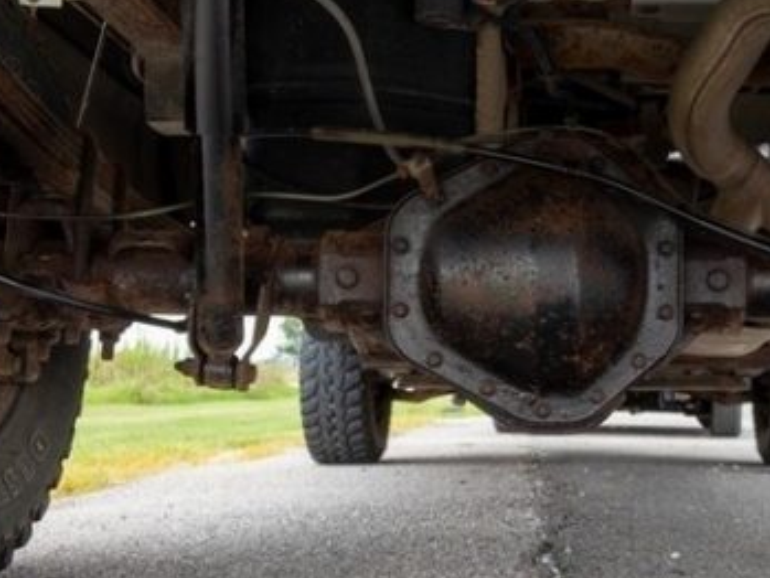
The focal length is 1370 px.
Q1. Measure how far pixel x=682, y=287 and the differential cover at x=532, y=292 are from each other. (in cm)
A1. The distance is about 18 cm.

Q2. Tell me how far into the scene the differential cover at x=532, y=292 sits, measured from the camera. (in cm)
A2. The depth is 151 cm.

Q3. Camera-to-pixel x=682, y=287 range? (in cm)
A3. I'd say 155 cm.

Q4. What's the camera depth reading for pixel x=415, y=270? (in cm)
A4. I'd say 152 cm.

